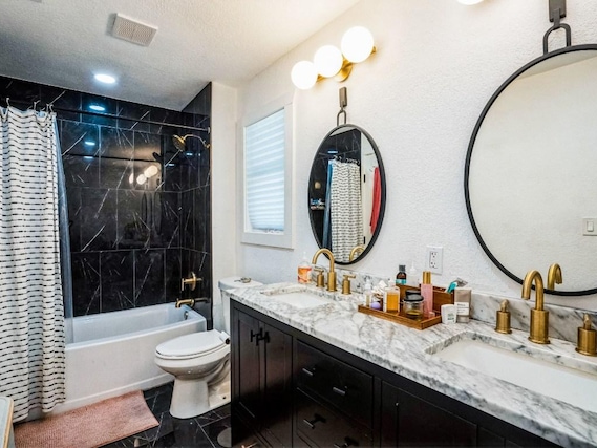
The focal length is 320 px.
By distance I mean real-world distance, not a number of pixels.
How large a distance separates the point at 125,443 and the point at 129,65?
8.42 feet

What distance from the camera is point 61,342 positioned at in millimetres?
2167

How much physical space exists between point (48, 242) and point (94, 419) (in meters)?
1.20

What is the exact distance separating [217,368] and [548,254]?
213cm

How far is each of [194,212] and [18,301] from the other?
1487 millimetres

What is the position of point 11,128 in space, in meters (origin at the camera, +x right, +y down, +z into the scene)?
(-1.84, -0.61, 2.02)

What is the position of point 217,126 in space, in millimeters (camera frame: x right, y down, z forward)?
(-710, -859, 2775)

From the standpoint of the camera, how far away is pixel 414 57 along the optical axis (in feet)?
4.80

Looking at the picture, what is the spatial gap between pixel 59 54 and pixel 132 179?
3.99 feet

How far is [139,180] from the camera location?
3.23 metres

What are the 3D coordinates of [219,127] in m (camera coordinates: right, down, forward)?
(-0.69, -0.85, 2.78)

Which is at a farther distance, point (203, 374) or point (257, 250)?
point (257, 250)

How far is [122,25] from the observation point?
6.23 ft

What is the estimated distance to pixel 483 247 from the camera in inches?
47.6

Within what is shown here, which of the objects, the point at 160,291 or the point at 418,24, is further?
the point at 160,291

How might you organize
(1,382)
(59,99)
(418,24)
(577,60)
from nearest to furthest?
(577,60)
(418,24)
(1,382)
(59,99)

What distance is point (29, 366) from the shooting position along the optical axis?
6.87 ft

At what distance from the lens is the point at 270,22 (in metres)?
1.90

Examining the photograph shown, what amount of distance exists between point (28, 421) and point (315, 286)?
2093mm

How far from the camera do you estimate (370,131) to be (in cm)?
167

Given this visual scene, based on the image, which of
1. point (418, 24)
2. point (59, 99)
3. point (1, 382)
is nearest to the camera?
point (418, 24)

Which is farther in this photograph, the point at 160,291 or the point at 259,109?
the point at 160,291

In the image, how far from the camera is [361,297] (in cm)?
164
